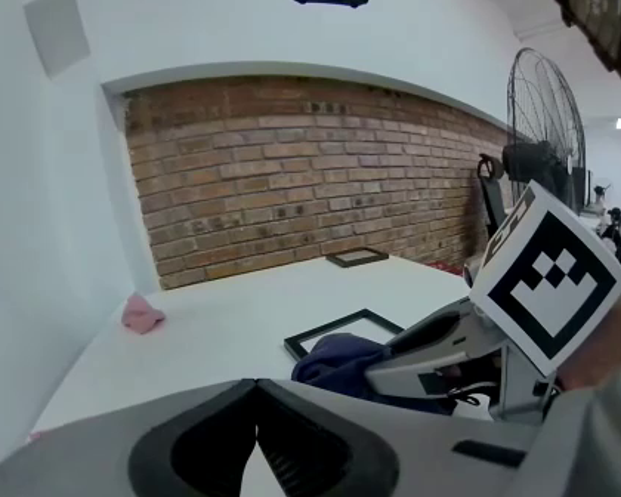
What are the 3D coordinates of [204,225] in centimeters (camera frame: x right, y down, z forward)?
(-37.0, -8.8, 73.0)

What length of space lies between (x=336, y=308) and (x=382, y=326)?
9.9cm

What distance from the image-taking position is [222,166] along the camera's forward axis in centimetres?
73.3

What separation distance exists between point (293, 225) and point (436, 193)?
0.92 meters

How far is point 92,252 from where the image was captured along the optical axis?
41.0 centimetres

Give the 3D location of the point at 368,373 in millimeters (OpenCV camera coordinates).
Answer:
(54, 104, 176)

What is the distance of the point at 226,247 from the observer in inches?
30.67

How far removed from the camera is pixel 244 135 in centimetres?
75.5

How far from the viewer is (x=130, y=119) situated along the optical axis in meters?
0.56

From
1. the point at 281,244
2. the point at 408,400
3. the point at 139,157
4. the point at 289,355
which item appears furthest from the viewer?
the point at 281,244

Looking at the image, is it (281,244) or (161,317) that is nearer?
(161,317)

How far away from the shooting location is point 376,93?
3.266 ft

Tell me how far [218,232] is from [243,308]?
0.43 m

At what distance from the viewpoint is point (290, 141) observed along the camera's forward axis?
838 mm

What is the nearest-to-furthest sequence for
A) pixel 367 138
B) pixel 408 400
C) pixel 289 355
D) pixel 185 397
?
pixel 185 397 → pixel 408 400 → pixel 289 355 → pixel 367 138

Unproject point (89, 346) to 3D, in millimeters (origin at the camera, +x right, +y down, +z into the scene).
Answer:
(-405, 182, 261)

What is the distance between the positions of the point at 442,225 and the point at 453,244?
0.19 metres

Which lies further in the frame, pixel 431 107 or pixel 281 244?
pixel 431 107

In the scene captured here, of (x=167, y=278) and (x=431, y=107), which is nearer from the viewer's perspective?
(x=167, y=278)

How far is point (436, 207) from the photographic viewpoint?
1.28 m

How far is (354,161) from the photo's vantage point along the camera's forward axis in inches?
38.62

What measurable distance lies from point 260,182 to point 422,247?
96.6 centimetres

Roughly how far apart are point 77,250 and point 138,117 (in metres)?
0.50
